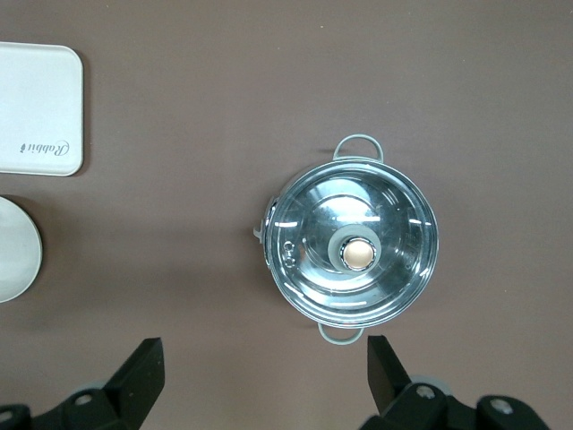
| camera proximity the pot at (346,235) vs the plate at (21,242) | The pot |
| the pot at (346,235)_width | 241 mm |
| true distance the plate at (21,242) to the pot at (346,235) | 577 mm |
